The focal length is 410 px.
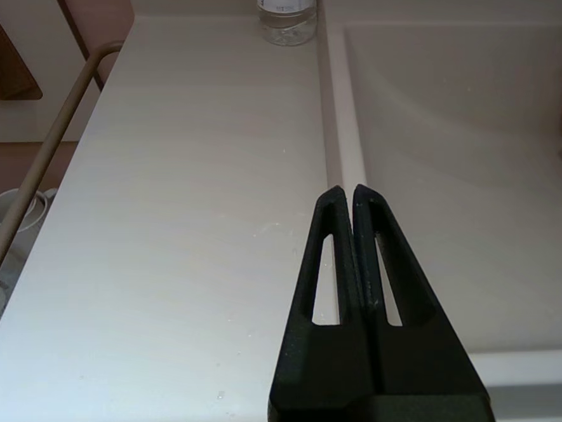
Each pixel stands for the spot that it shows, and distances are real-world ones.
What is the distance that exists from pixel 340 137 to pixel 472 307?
0.17 metres

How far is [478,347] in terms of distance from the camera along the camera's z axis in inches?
11.29

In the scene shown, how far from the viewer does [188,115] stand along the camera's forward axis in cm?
39.7

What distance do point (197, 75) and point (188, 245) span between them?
0.22 meters

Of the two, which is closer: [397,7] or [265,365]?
[265,365]

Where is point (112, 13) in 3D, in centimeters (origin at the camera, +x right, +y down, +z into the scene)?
(-22.6, -26.6, 57.5)

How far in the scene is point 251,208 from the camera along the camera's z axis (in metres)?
0.32

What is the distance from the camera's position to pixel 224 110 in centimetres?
40.1

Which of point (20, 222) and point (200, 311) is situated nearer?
point (200, 311)

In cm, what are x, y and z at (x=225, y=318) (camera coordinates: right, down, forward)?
(-3.5, 6.9, 26.5)

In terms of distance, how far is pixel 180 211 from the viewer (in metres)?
0.32

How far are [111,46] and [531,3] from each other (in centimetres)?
47.8

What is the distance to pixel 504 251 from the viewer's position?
339mm

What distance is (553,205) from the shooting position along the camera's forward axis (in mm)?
374

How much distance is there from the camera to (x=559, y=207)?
37.2 cm

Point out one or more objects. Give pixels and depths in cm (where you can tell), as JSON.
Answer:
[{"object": "counter", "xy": [191, 206], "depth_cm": 32.6}, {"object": "rail", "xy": [7, 219]}]

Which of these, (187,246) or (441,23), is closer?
(187,246)

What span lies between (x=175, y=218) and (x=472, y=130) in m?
0.32
